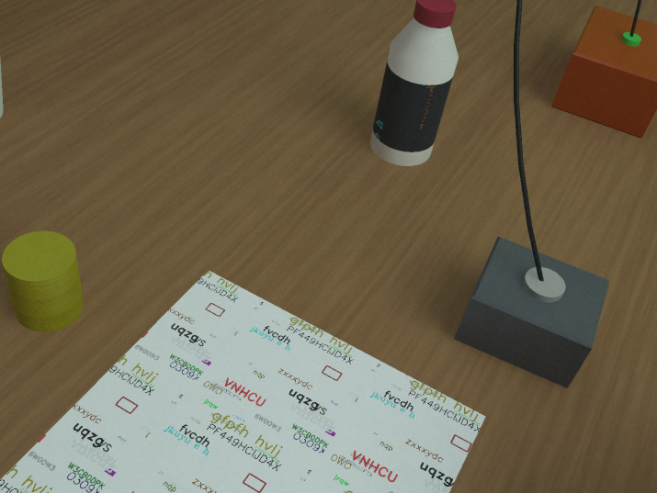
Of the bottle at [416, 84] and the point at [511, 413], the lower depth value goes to the point at [511, 413].
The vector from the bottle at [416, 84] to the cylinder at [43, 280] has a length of 31.1 cm.
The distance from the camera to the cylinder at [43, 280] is 44.1 cm.
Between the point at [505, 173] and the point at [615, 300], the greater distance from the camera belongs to the point at [505, 173].
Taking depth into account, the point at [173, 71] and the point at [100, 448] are 38.8 cm apart.
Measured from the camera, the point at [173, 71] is 69.6 cm away.
